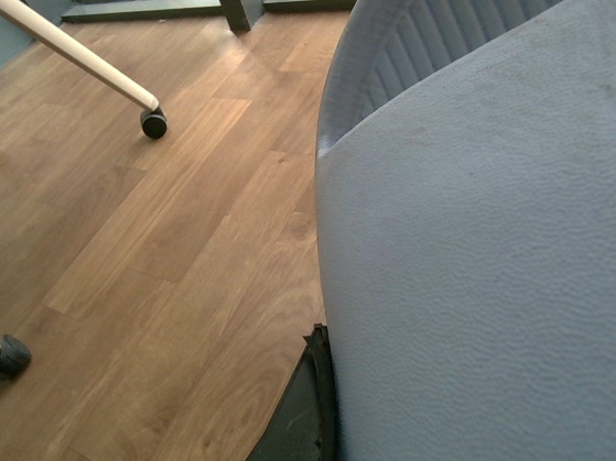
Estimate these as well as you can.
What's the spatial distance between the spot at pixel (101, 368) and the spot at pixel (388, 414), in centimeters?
It's about 65.6 centimeters.
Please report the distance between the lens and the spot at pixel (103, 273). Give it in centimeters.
Close to 74.2 centimeters.
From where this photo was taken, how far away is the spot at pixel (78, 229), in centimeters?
It's about 83.2 centimeters away.
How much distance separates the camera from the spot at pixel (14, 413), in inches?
Its depth is about 23.9 inches.
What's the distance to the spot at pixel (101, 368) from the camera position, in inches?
It's 24.4 inches away.
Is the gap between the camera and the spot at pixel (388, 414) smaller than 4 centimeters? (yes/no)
no
